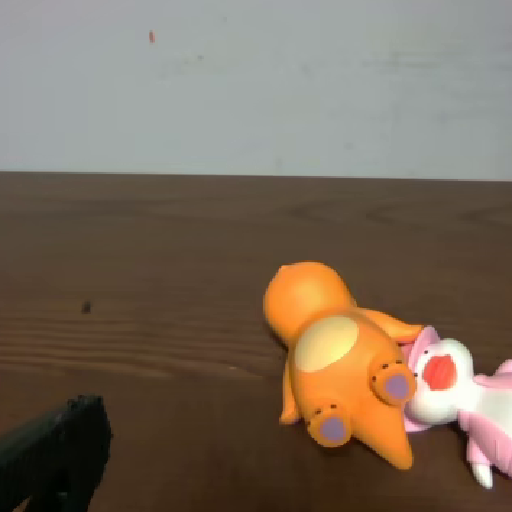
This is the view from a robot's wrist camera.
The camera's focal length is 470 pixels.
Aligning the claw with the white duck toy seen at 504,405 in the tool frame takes 9.9 centimetres to the right and 11.5 centimetres down.
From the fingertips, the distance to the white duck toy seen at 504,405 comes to 19.6 centimetres.
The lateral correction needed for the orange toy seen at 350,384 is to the right.
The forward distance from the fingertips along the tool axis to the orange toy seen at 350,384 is 11.9 centimetres.
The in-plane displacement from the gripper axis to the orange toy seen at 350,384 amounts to 1.4 centimetres to the right and 9.6 centimetres down.
